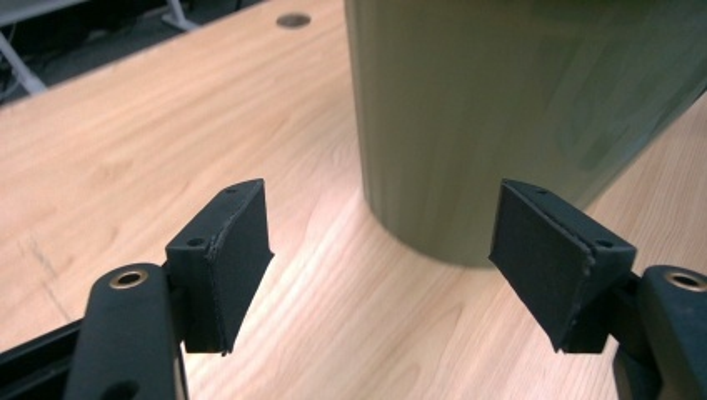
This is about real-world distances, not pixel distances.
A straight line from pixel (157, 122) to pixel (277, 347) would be 258 mm long.
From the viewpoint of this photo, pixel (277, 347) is 213 mm away.
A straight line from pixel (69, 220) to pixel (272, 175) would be 156 mm long.
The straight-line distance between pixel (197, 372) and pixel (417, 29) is 210 mm.
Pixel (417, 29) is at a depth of 141 mm.
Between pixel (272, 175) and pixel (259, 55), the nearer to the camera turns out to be pixel (272, 175).
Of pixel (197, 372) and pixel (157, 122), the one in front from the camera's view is pixel (197, 372).
